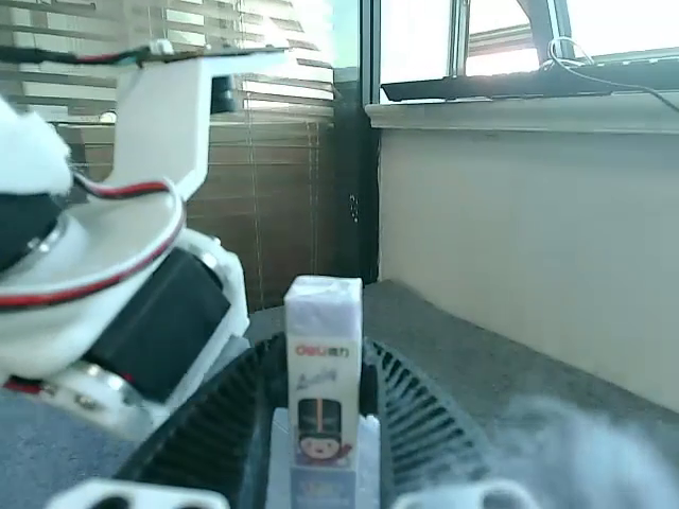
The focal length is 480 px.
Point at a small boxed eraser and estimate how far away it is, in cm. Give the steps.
Position in the image: (324, 393)
Opposite edges: (288, 392), (360, 392)
Size in the image = 360 - 288 = 72 px
Actual size ~ 1.7 cm
Depth = focal length * actual size / size in the image = 480 * 1.7 / 72 = 11.3 cm
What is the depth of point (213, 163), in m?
0.627
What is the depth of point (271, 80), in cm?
64.9
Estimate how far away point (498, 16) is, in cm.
88.2
